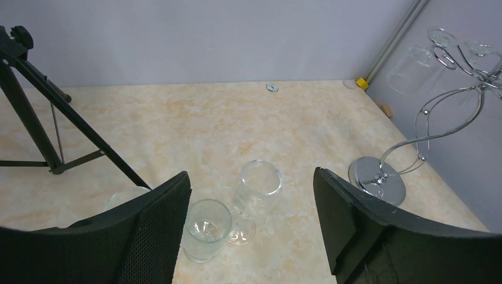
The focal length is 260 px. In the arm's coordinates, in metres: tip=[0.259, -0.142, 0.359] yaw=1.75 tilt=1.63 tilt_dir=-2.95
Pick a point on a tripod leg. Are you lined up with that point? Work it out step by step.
Tripod leg: at (42, 144)
Where the gripper would land, going straight down: below the picture
Offset right in the picture ≈ -0.282 m
Offset up in the picture ≈ 0.179 m
Picture right, in the arm's axes = (cos(yaw), sin(yaw)) = (cos(1.75), sin(1.75)) = (-0.178, 0.984)
Picture up, in the arm's axes = (-sin(yaw), cos(yaw)) = (-0.984, -0.178)
Move = offset right × picture right + offset up × picture up = -0.282 × (-0.178, 0.984) + 0.179 × (-0.984, -0.178) = (-0.126, -0.309) m
New position = tip + move = (0.259, -0.142) + (-0.126, -0.309) = (0.133, -0.451) m
Length of the move = √((-0.126)² + (-0.309)²) = 0.334 m
Lined up (within 0.02 m)? 0.334 ≥ 0.02, so no
